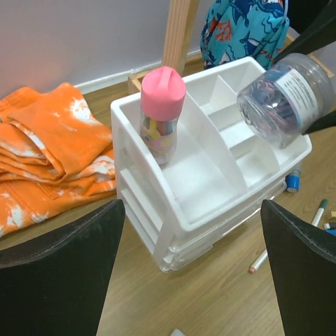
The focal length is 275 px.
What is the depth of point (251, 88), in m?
0.217
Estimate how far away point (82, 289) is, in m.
0.099
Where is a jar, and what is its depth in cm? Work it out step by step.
Location: (285, 98)
Endpoints: (251, 128), (323, 71)
Apparent span = √((323 - 251)² + (128 - 71)²) = 92 px
Real span ≈ 6.9 cm
Distance = focal length × real span / apparent span = 275 × 6.9 / 92 = 20.6 cm
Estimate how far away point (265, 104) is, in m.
0.207
